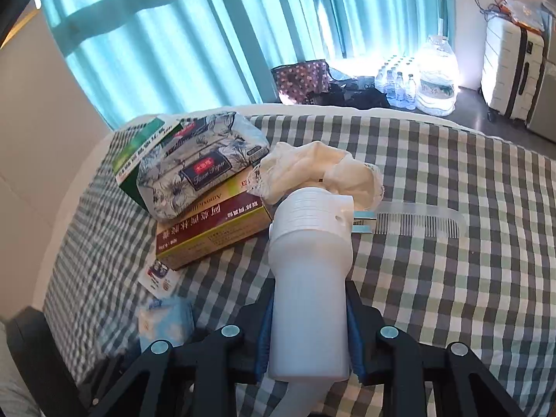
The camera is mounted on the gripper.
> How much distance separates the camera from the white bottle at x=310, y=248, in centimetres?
Around 10.3 centimetres.
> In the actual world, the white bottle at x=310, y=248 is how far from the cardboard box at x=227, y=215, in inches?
Looks like 3.6 inches.
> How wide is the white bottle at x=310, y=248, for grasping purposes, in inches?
About 1.2 inches, judging by the image.
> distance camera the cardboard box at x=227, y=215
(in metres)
That's 0.169 metres.
